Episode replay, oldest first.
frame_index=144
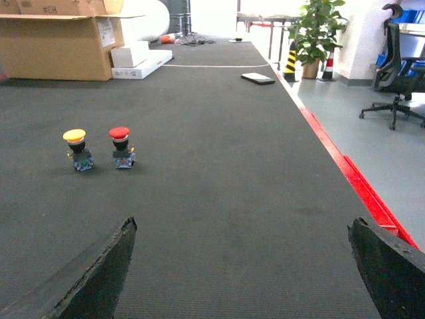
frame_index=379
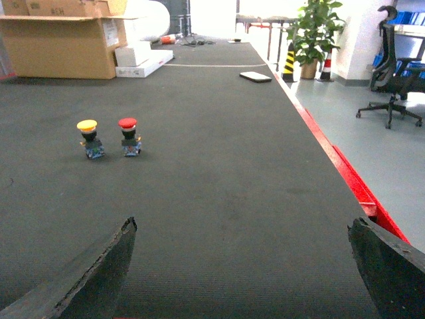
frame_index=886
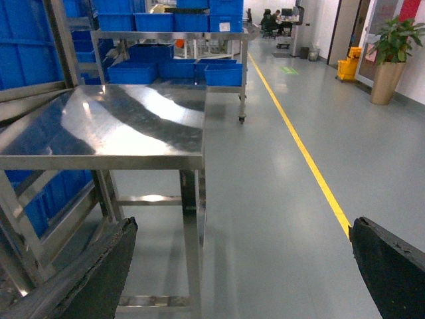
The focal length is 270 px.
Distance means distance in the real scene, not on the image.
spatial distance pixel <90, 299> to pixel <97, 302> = 0.5 centimeters
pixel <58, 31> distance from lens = 97.9 centimeters
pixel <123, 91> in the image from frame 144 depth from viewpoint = 101.8 centimeters
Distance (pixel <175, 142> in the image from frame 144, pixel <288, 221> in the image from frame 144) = 35.0 centimeters
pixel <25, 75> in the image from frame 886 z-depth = 91.9 centimeters
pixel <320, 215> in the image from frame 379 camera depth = 42.9 centimeters
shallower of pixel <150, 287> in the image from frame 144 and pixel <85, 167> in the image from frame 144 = pixel <150, 287> in the image from frame 144
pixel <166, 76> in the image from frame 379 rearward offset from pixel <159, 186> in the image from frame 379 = 76.0 centimeters
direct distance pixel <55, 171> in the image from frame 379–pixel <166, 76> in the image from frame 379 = 84.4 centimeters
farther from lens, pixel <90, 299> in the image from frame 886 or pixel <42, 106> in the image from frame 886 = pixel <42, 106> in the image from frame 886
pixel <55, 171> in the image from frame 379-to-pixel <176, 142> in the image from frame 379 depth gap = 12.4 centimeters
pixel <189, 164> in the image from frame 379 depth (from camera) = 56.4 centimeters
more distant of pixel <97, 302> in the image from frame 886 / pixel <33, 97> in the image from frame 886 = pixel <33, 97> in the image from frame 886
